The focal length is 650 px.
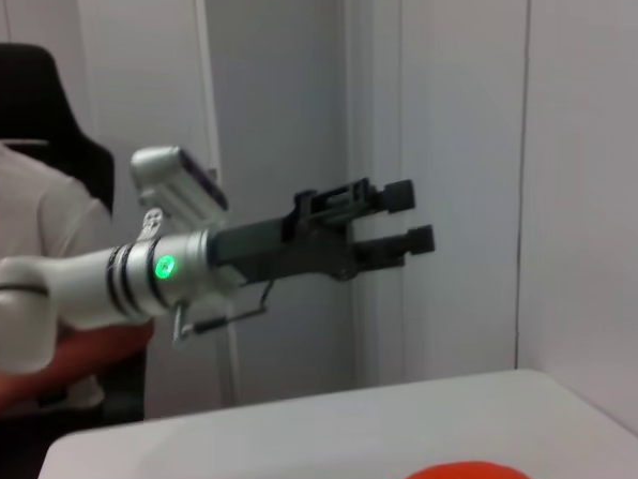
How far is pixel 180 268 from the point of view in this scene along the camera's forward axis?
0.515 m

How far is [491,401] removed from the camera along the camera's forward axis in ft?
2.424

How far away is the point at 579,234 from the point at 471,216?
241 mm

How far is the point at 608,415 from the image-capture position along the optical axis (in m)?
0.689

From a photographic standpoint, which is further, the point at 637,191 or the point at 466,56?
the point at 466,56

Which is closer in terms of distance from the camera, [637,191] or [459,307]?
[637,191]

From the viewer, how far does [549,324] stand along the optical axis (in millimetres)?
781

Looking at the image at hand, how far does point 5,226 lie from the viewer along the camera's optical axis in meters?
0.942

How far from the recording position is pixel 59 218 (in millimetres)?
978

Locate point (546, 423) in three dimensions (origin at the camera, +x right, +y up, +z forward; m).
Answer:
(0.237, -0.192, 0.679)

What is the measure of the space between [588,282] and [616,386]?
111mm

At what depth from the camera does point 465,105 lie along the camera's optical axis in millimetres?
930

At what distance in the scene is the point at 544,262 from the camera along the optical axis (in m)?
0.779

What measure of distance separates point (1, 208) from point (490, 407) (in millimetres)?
723

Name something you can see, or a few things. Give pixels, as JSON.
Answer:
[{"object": "counter", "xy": [294, 439]}]

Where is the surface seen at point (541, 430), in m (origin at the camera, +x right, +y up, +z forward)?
(0.228, -0.196, 0.668)

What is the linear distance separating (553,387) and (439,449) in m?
0.192

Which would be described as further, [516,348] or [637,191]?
[516,348]
